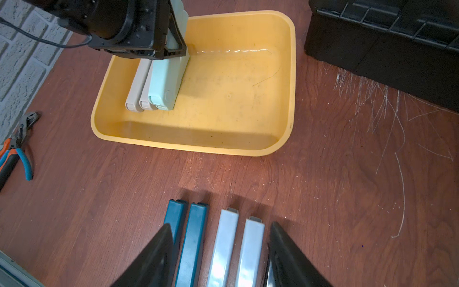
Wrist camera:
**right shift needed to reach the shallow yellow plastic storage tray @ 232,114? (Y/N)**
Y

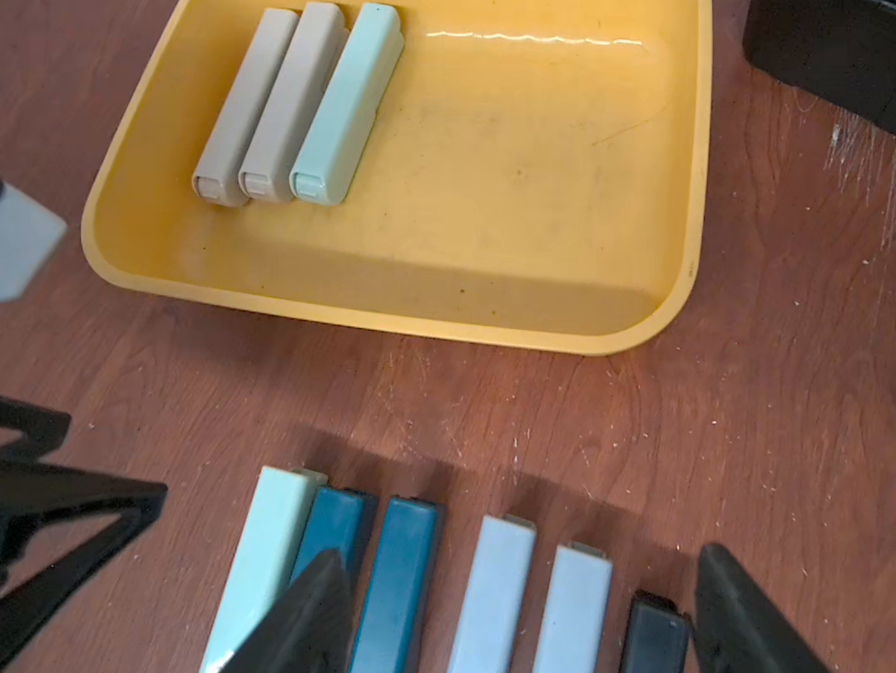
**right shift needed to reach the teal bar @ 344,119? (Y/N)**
N

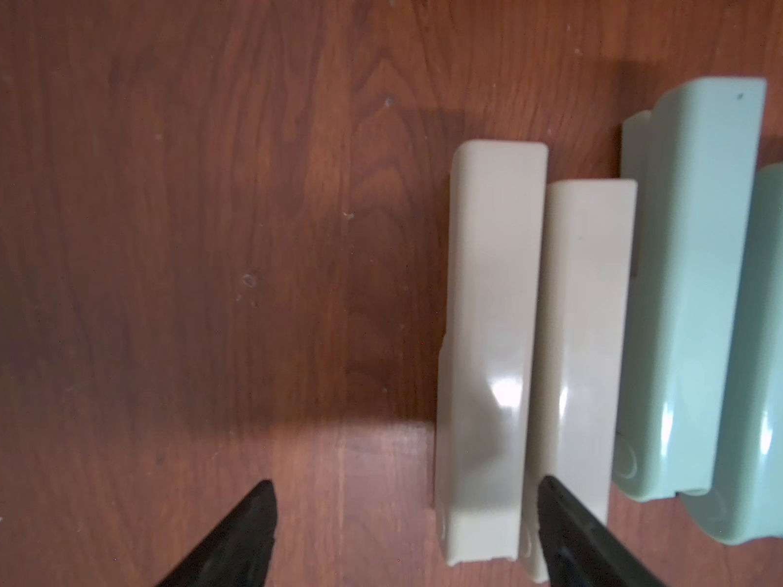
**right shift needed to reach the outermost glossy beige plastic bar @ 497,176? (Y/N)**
Y

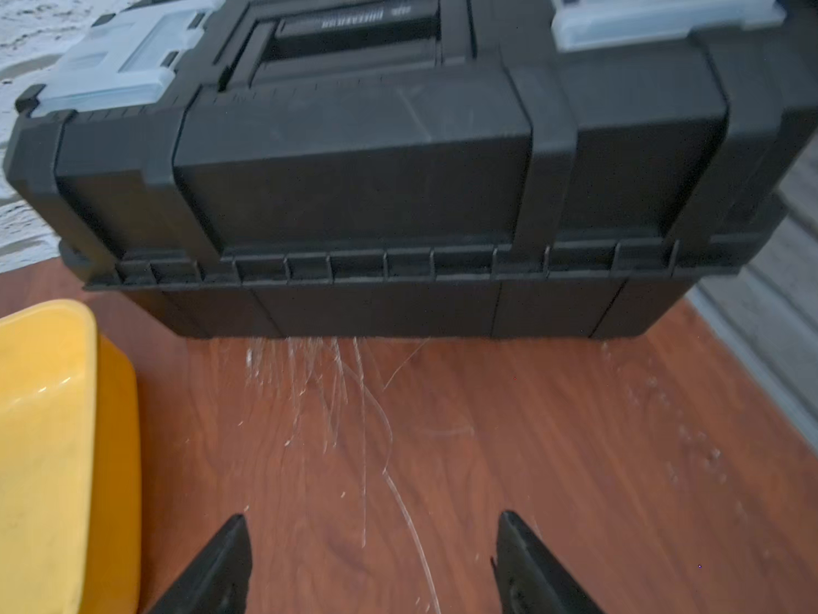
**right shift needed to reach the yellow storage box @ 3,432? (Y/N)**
N

